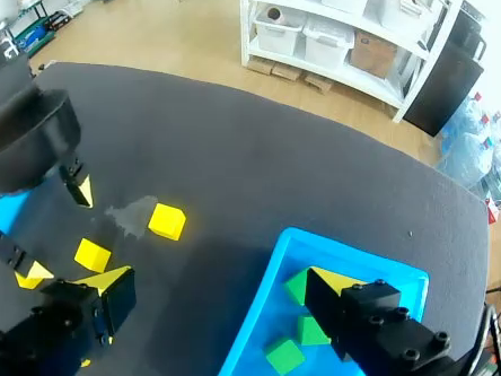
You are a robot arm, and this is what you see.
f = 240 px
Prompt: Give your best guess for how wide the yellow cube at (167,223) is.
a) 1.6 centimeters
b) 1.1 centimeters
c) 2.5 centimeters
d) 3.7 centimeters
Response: d) 3.7 centimeters

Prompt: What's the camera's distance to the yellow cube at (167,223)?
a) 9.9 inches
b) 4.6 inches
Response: a) 9.9 inches

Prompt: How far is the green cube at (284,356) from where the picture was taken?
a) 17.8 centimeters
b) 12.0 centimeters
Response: a) 17.8 centimeters

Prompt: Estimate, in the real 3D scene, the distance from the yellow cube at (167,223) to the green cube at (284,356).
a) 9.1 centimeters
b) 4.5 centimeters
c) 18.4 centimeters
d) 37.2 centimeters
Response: c) 18.4 centimeters

